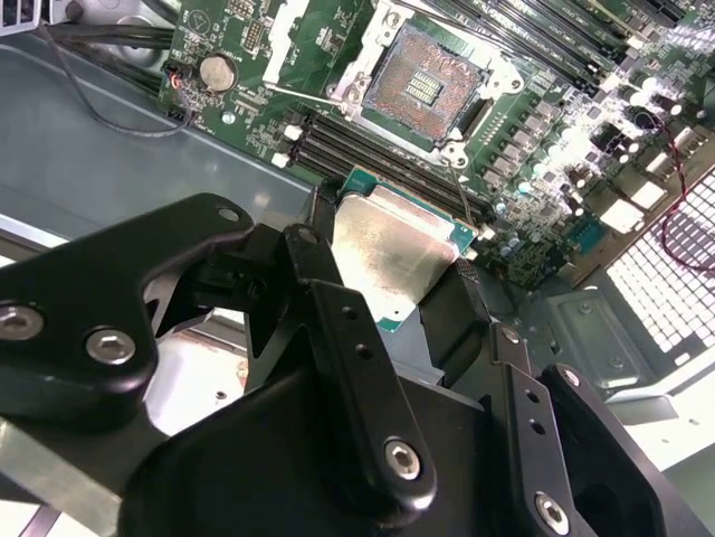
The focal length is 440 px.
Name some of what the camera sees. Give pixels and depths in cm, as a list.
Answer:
- chip (396, 251): 14.9 cm

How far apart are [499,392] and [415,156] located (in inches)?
8.67

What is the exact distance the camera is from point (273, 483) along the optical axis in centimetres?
6.1

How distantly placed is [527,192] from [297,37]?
18.0 centimetres

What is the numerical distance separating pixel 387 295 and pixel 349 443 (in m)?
0.09

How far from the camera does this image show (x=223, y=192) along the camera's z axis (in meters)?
0.25

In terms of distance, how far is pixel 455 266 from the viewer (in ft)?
0.49

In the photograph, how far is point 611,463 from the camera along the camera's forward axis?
9.5 cm

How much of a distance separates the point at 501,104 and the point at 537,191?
6.9 centimetres

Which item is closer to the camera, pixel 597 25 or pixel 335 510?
pixel 335 510

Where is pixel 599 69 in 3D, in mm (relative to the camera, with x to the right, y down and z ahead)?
(138, -110, 248)

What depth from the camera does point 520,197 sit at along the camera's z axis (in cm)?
30.7

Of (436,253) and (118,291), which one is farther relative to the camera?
(436,253)

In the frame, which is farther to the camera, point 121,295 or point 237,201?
point 237,201

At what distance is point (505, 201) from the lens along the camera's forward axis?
30.6cm

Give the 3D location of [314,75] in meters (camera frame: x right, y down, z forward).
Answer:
(-0.025, -0.114, 0.265)

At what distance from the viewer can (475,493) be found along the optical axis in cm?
7.4

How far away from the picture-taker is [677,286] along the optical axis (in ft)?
0.80
